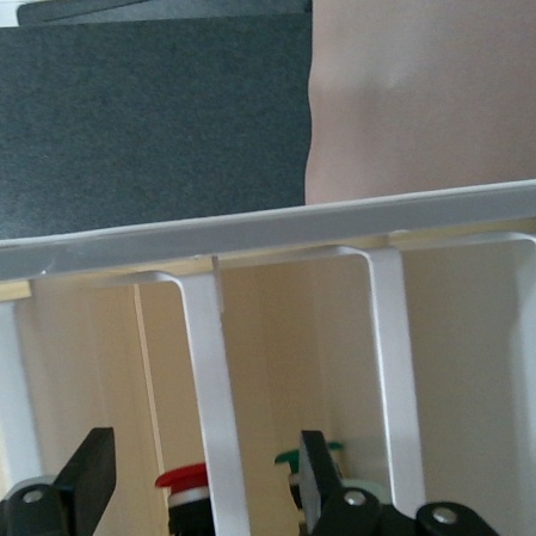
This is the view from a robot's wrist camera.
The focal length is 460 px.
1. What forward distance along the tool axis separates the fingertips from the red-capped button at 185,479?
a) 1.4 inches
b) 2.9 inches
b
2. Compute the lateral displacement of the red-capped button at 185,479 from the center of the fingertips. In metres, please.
left 0.015 metres
